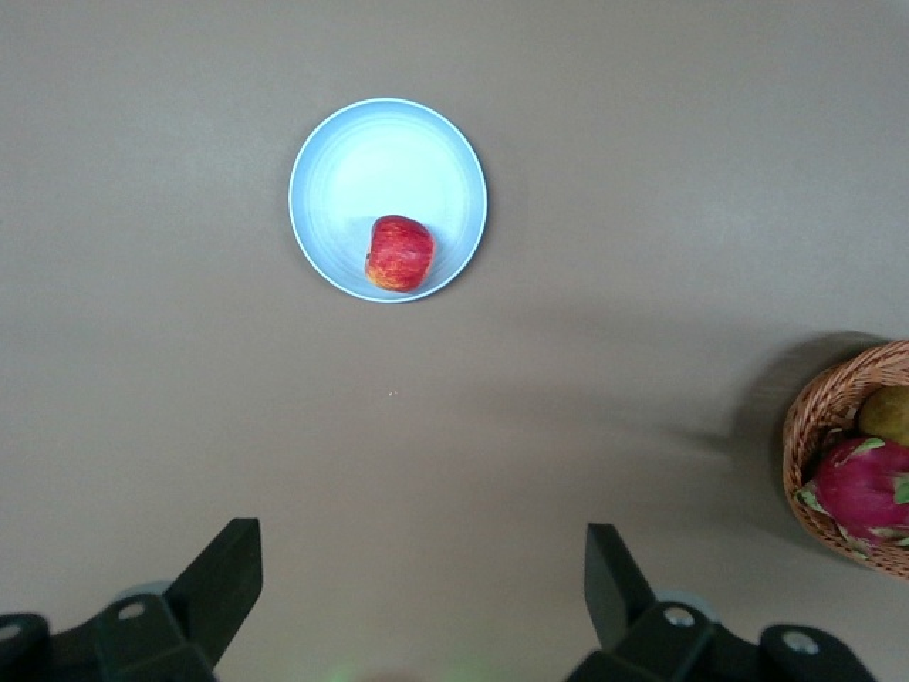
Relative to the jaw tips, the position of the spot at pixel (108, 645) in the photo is lower.
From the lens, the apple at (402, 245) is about 51 cm away.
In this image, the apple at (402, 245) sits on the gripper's left.
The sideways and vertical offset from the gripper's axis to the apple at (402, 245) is 4 cm left and 13 cm up.
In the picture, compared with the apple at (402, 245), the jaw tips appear lower.
